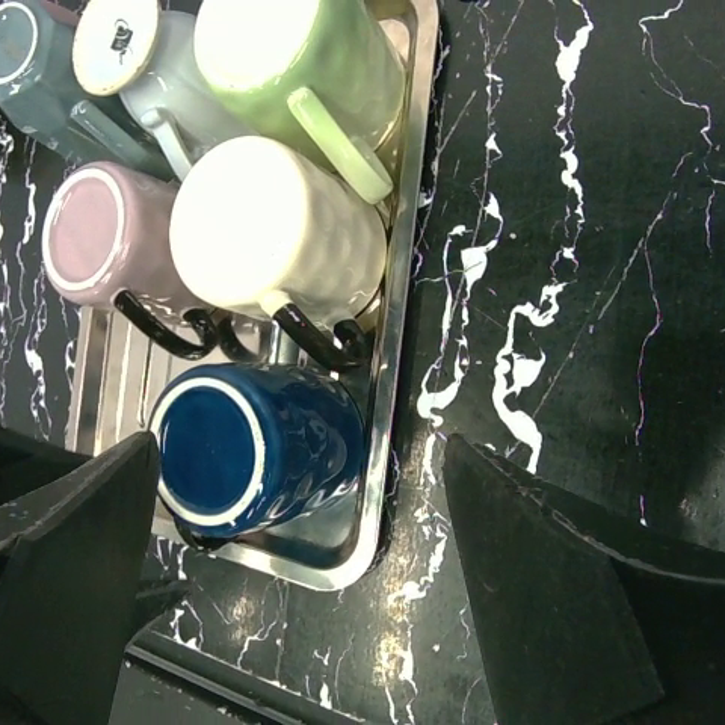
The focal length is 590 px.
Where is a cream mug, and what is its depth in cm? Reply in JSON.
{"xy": [275, 240], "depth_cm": 26.5}
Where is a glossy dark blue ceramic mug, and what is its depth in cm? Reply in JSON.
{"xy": [262, 441], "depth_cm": 26.4}
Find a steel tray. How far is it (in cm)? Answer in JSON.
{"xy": [325, 550], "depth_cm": 33.8}
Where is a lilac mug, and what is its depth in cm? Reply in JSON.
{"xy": [107, 257], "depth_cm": 32.0}
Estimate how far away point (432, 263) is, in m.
0.318
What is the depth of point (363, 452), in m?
0.324
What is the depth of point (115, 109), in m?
0.358
